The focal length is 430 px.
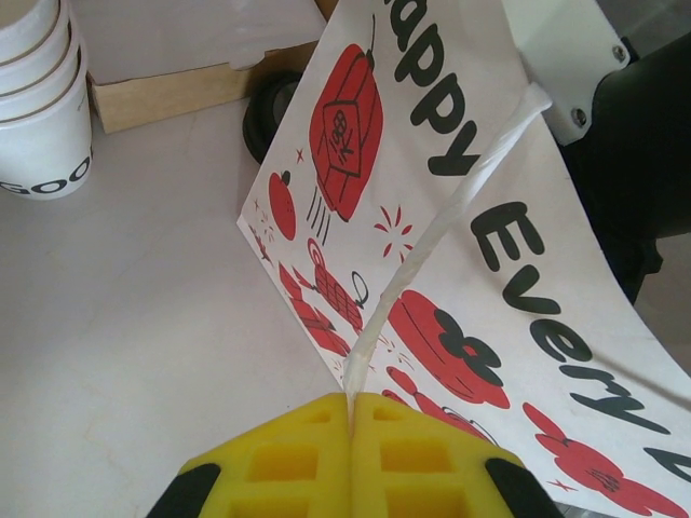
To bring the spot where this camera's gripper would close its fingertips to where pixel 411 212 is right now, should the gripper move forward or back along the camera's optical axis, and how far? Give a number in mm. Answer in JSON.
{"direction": "forward", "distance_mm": 48}

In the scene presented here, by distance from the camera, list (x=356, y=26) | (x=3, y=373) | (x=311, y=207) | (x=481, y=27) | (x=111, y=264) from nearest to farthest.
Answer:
(x=481, y=27) < (x=356, y=26) < (x=311, y=207) < (x=3, y=373) < (x=111, y=264)

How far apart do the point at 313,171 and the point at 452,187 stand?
81mm

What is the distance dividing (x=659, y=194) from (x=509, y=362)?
6.5 centimetres

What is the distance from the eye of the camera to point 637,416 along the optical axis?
4.43 inches

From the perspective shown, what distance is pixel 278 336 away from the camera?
1.028 ft

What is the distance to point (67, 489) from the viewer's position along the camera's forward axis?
9.58 inches

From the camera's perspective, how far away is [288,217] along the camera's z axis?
235 millimetres

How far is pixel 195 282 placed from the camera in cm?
30.2

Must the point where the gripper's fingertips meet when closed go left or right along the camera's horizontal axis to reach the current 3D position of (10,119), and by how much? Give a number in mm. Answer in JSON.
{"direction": "left", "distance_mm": 149}

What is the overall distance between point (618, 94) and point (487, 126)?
0.170 ft

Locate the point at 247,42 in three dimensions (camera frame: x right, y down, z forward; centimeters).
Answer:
(-7.9, -17.3, 33.8)

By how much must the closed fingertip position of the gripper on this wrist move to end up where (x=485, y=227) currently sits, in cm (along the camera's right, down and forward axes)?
(3.7, -4.4, 2.5)

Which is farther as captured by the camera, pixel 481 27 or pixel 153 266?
pixel 153 266

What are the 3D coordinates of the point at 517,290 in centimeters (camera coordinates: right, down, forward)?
(4.8, 0.9, 11.9)

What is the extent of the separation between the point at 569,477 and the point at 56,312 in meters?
0.291

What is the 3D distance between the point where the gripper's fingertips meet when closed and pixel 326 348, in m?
0.205

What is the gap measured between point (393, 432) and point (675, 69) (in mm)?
118

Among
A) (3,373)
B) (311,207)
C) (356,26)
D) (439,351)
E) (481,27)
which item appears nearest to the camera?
(481,27)

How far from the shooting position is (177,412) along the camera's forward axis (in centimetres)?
27.5

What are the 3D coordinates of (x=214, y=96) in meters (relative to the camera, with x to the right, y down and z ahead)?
(-0.102, -0.126, 0.329)

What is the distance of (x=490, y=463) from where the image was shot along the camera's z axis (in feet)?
0.205

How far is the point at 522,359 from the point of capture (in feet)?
0.435

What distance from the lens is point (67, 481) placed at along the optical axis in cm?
24.4

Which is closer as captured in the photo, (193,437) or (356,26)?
(356,26)

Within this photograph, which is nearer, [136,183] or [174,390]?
[174,390]

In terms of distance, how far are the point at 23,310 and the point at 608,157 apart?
314 millimetres
